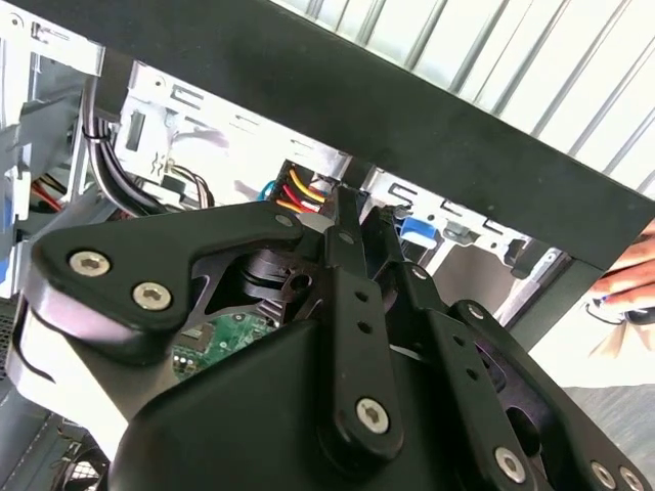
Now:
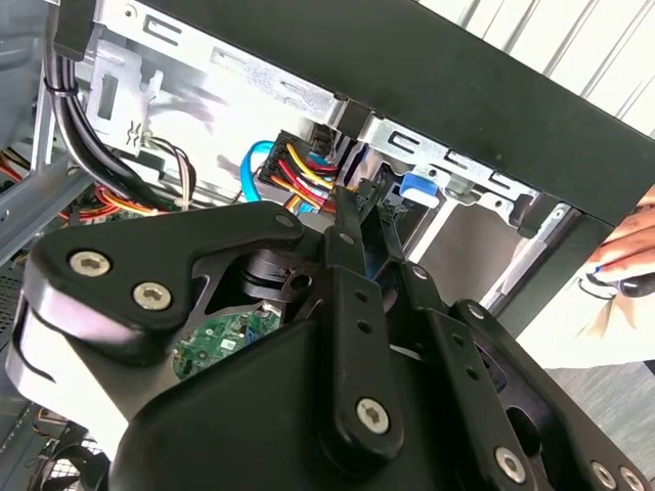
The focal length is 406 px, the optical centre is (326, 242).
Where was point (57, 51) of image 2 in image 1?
[95, 111]
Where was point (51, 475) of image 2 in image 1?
[72, 476]
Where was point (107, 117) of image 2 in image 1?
[134, 148]
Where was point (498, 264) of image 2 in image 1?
[495, 299]
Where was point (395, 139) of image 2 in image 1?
[395, 190]
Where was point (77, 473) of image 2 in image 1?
[96, 474]
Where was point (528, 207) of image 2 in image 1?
[521, 250]
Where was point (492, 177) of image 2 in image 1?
[486, 224]
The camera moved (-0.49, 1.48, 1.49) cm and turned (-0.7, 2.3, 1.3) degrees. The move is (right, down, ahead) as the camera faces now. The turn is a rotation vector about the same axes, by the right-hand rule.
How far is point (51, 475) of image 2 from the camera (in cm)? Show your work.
Same point in image 1: (72, 476)
Lens distortion: small
With the camera's turn undone = (72, 476) rotated by (0.7, -2.3, -1.3) degrees = (56, 481)
Shift in y = 481 - 475 = 6 px, too small to triangulate
Depth ≈ 34.6 cm
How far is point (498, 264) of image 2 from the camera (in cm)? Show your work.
Same point in image 1: (495, 299)
Lens distortion: small
With the camera's turn undone = (495, 299) rotated by (0.7, -2.3, -1.3) degrees = (477, 289)
Shift in y = 289 - 264 = 25 px
Pixels from centre = 289 - 242 = 47 px
Depth = (focal length · move down - pixels from centre · move ahead) / shift = (406 · 1.48 - 47 · 1.49) / 25 = (600.88 - 70.03) / 25 = 530.85 / 25 = 21.2 cm
